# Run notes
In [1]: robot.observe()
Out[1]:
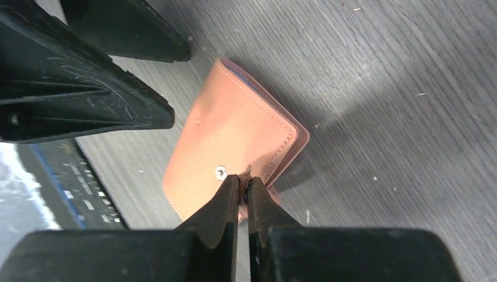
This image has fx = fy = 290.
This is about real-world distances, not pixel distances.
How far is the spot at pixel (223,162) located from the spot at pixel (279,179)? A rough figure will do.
4 centimeters
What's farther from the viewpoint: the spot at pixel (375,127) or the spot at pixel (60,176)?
the spot at pixel (60,176)
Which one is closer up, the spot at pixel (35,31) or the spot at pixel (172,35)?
the spot at pixel (35,31)
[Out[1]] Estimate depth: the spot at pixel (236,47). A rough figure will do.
18 centimeters
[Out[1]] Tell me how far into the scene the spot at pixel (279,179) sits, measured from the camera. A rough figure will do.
19 centimeters
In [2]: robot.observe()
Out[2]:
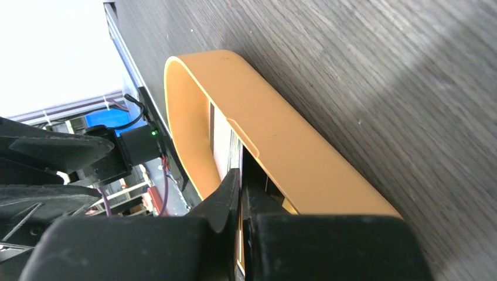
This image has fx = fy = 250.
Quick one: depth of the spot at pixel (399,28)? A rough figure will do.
8 centimeters
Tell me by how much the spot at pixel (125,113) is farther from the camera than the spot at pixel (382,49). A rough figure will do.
64 centimeters
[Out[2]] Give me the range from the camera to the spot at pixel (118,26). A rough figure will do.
49 centimeters
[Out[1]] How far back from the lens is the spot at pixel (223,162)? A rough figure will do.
17 centimeters
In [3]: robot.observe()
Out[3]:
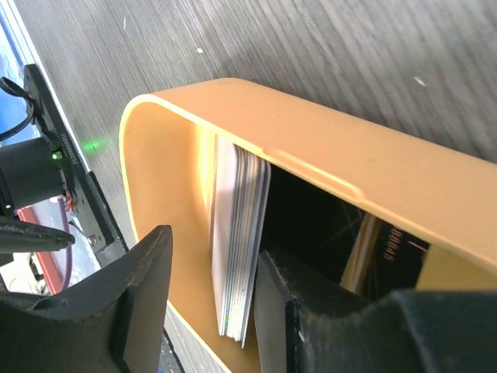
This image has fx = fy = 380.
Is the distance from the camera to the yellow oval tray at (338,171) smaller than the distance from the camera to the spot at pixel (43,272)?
yep
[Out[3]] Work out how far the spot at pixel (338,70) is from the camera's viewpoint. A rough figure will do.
11 centimeters
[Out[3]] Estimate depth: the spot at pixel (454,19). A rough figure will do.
9 centimeters
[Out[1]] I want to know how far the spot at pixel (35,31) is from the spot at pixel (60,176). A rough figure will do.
25 centimeters
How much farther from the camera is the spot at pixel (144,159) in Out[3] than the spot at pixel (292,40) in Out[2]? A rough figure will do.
3 centimeters
